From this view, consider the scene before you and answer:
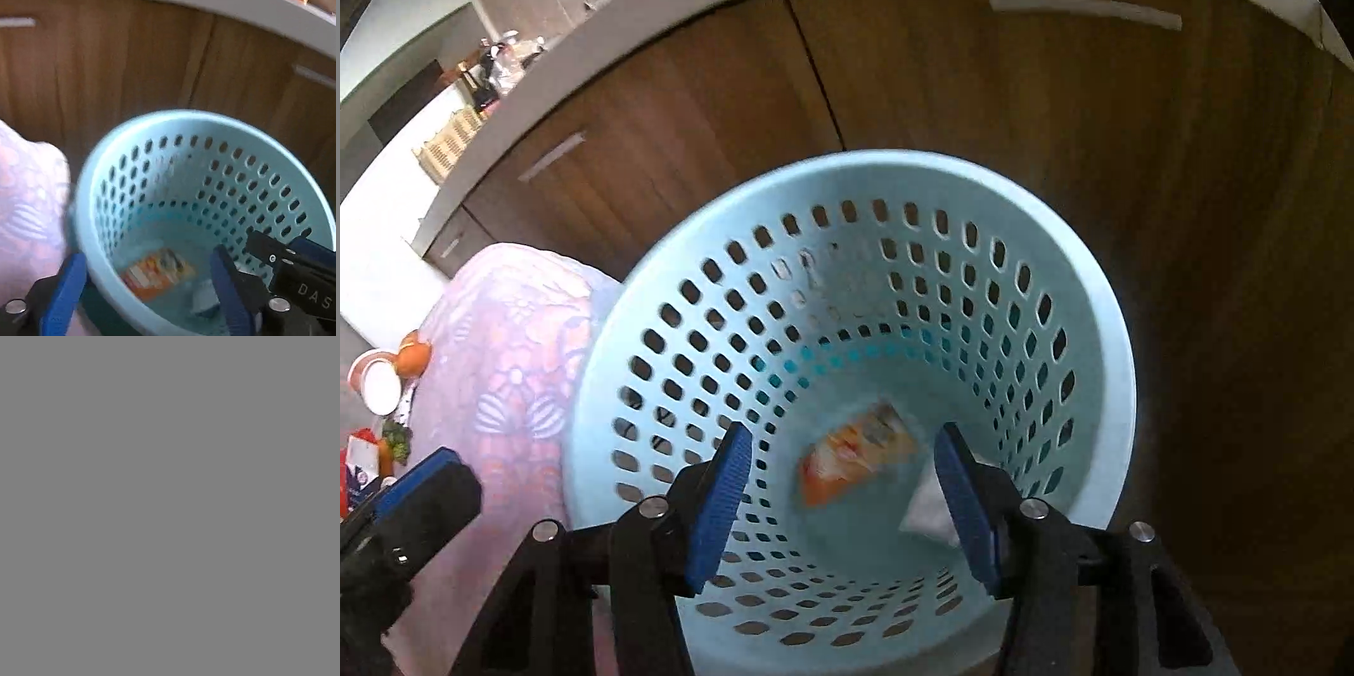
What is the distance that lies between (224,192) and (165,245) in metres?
0.132

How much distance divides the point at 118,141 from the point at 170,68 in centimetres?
15.2

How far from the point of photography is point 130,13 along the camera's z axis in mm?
295

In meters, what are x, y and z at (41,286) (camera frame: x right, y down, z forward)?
(-0.045, 0.042, 0.084)

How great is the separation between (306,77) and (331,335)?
38.1cm

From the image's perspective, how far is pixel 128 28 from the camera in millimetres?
309

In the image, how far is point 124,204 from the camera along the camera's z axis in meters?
0.346

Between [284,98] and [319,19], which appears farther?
[284,98]

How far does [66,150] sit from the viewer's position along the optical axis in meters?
0.457

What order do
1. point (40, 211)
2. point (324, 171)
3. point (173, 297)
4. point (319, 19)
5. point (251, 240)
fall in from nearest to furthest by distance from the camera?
point (40, 211)
point (251, 240)
point (319, 19)
point (173, 297)
point (324, 171)

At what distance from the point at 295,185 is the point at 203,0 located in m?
0.245

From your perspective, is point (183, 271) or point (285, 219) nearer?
point (285, 219)

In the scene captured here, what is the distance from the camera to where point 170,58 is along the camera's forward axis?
13.56 inches

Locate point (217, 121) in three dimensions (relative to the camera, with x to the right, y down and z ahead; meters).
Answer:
(0.061, -0.056, 0.327)

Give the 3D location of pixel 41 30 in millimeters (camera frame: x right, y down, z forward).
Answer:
(-161, -183, 297)

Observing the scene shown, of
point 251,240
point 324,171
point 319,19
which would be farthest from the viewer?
point 324,171

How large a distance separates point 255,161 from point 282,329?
0.295 meters

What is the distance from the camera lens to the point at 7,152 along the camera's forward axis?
0.557ft

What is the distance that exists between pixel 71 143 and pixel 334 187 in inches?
21.96

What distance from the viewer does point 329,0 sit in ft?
1.327

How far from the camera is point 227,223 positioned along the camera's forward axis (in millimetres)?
415

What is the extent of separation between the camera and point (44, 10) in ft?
0.909

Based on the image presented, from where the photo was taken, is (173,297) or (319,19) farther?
(173,297)
